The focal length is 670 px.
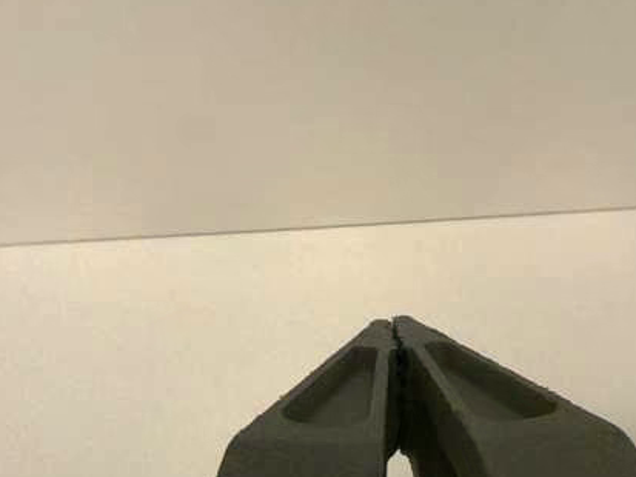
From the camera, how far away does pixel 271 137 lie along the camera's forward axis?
0.638 metres

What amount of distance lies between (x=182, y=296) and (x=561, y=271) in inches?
14.60

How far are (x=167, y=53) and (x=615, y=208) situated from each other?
1.638ft

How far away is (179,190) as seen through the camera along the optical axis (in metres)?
0.671

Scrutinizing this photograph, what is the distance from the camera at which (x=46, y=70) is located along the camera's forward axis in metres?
0.576

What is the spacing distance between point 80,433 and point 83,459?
24 mm

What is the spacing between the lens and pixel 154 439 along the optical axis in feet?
1.753

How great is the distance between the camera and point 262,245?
688 millimetres

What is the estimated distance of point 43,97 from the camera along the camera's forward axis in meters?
0.594

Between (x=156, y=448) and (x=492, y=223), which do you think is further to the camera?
(x=492, y=223)

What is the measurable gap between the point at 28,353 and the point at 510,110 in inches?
19.55

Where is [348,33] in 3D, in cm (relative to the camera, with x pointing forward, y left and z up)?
(57.0, -2.7, 17.7)

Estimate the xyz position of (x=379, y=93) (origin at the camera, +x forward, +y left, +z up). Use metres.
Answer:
(0.613, -0.058, 0.135)

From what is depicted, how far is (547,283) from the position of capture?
2.103ft

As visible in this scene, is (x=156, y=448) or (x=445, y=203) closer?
(x=156, y=448)

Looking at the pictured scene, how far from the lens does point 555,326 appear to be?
603 mm

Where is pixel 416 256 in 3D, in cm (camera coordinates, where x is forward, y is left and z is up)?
(67.3, -10.1, -1.8)

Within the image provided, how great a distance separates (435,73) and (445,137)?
7.5 cm

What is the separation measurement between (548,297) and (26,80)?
1.676 ft

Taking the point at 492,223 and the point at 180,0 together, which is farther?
the point at 492,223

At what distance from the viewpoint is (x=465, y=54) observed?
59.1cm
